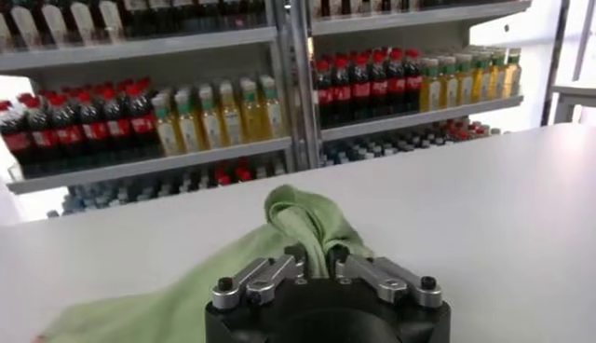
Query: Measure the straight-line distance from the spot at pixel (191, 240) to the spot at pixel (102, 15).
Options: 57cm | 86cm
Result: 86cm
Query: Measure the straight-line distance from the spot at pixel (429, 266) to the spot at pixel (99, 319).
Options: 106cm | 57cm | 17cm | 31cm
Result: 31cm
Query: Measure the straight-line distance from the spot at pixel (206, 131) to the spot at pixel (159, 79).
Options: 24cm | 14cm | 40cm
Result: 40cm
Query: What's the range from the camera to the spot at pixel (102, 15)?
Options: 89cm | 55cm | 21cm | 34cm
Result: 89cm
